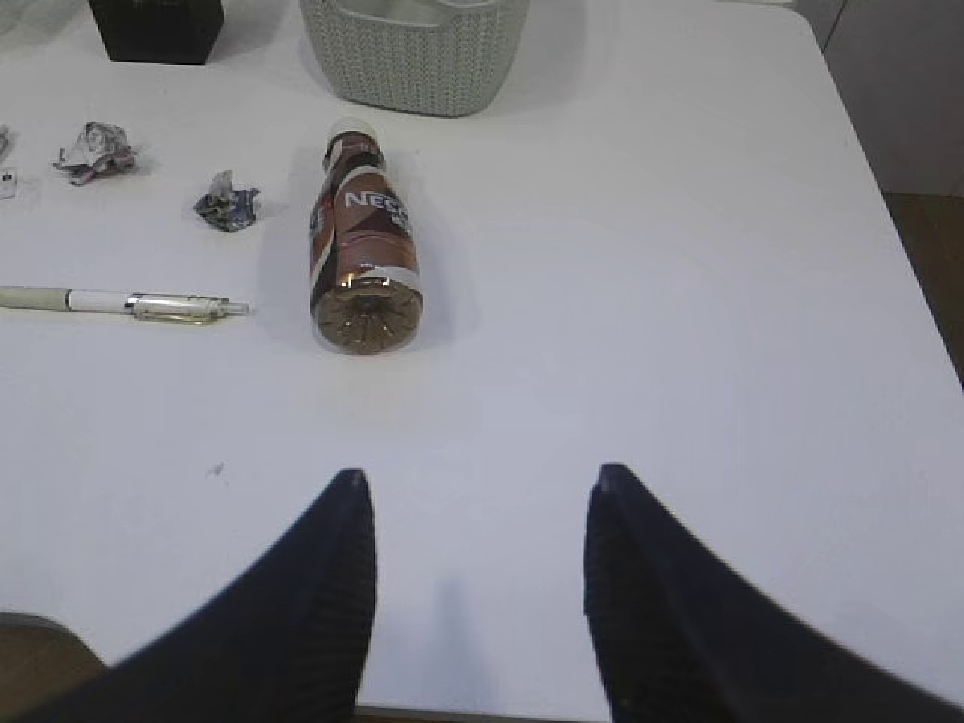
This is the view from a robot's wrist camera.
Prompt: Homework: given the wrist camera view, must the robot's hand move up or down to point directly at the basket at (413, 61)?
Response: Looks like up.

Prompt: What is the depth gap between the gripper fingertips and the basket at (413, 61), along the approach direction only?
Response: Estimated 16.9 inches.

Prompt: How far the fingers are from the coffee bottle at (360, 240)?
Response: Distance is 10.7 inches.

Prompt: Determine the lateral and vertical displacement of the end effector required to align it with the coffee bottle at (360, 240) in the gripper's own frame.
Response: The gripper should go 2.2 inches to the left and 1.6 inches down.

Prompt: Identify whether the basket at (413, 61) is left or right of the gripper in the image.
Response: Left, as far as I can tell.

